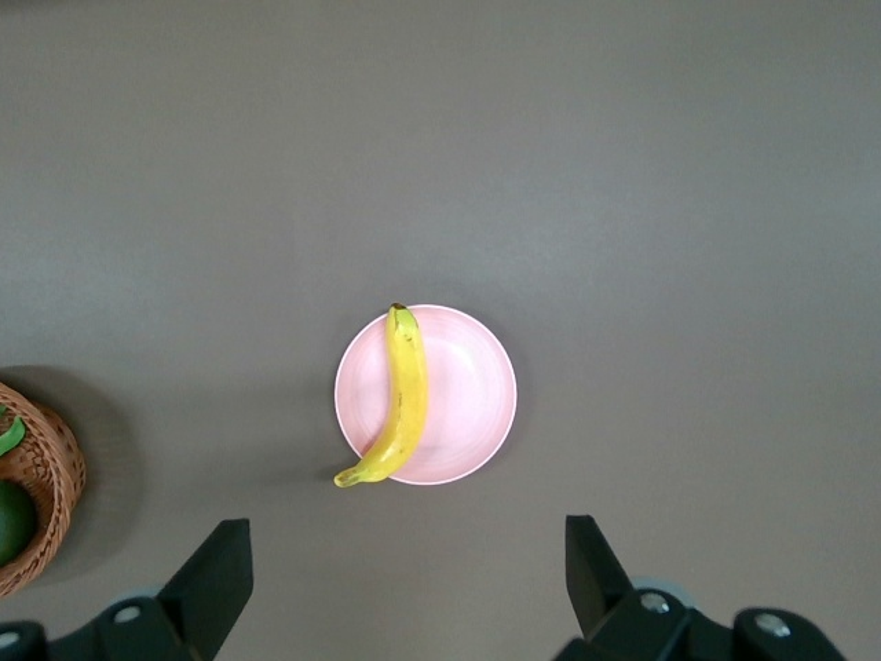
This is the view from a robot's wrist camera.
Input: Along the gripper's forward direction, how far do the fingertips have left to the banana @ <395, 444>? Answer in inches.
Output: 15.0 inches
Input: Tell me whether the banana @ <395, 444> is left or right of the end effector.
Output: left
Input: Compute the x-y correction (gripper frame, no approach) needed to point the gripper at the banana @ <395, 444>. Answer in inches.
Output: left: 1.4 inches; down: 3.9 inches
